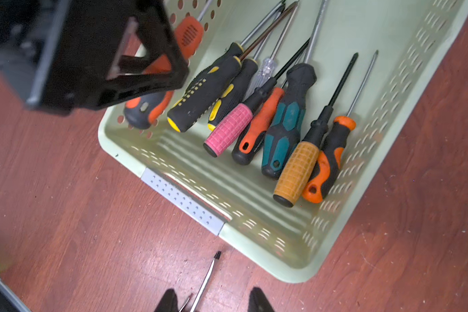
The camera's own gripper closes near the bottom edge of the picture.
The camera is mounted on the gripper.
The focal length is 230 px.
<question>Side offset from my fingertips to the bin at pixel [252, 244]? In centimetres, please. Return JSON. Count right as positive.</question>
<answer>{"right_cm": 2.3}</answer>
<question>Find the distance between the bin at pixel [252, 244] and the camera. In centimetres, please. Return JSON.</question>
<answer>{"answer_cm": 15.6}</answer>
